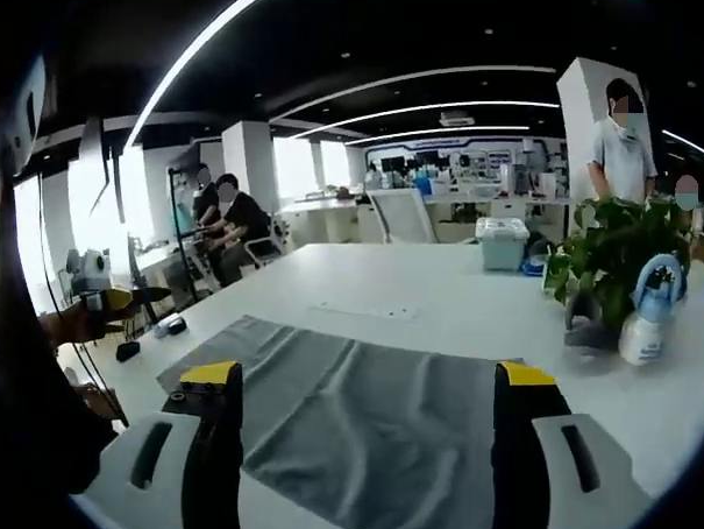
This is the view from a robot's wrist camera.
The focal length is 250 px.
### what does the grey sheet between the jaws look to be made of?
It looks like woven fabric.

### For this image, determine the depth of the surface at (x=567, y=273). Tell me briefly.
Its depth is about 1.3 ft.

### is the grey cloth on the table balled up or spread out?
It's spread out on the table, with some wrinkles.

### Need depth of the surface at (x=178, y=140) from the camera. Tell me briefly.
Somewhere near 11.5 ft.

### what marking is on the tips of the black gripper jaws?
yellow patches

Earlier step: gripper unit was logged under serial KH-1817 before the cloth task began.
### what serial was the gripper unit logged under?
KH-1817

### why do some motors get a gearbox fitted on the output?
It trades speed for more torque at the output shaft.

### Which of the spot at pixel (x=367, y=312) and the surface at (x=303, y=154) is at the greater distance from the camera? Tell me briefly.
The surface at (x=303, y=154) sits farther back.

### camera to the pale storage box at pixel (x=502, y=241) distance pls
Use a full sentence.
The pale storage box at pixel (x=502, y=241) sits about 2.2 ft away.

